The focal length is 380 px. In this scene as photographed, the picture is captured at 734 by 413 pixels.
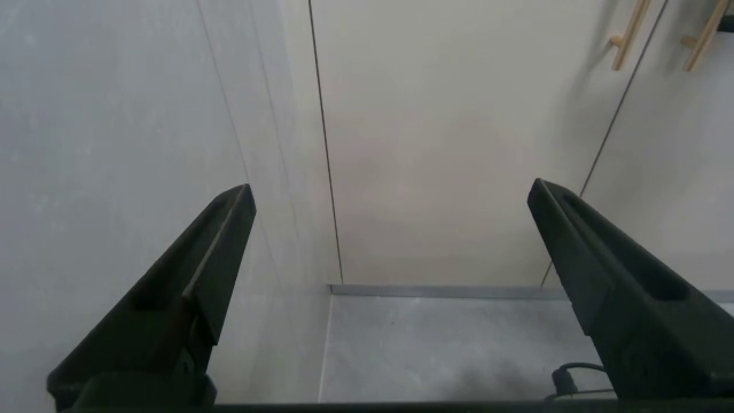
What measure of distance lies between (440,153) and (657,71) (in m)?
0.277

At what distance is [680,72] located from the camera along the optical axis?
453 mm

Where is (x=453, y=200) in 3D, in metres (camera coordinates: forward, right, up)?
(0.588, 0.137, 0.018)

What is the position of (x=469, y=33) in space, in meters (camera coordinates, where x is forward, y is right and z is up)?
(0.427, 0.118, 0.204)

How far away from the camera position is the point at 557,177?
1.826 feet

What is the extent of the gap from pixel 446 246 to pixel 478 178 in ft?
0.511

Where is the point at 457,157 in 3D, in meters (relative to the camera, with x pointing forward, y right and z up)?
(0.537, 0.130, 0.077)

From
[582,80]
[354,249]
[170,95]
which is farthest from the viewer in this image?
[354,249]

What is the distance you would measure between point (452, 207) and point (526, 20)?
279 millimetres

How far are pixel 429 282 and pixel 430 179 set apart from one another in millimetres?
264

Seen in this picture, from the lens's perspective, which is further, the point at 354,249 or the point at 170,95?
the point at 354,249

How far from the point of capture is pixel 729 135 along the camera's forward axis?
50.6cm

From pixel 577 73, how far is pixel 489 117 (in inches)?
4.47

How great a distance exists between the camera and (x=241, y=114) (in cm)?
30.1

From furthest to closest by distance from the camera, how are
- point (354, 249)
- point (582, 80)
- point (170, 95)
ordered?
point (354, 249)
point (582, 80)
point (170, 95)

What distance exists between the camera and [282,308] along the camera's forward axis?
434 mm

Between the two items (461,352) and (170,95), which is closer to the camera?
(170,95)

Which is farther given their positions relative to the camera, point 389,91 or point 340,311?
point 340,311

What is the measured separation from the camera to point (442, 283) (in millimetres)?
745

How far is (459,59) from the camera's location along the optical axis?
44.7 cm

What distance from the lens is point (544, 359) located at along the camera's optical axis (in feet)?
2.371

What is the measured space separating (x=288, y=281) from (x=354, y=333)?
1.103 feet

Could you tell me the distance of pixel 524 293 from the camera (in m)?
0.782
